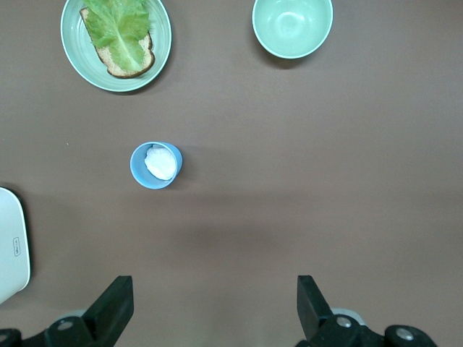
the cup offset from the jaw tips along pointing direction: 349 millimetres
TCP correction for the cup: left: 157 millimetres and up: 34 millimetres
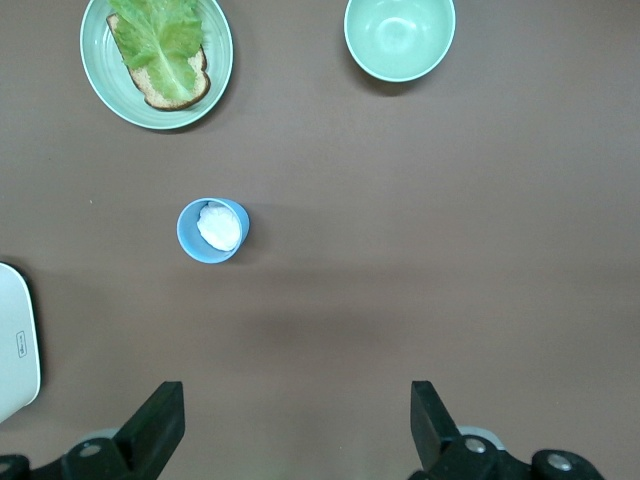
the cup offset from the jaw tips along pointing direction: 352 millimetres
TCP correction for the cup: left: 156 millimetres and up: 25 millimetres
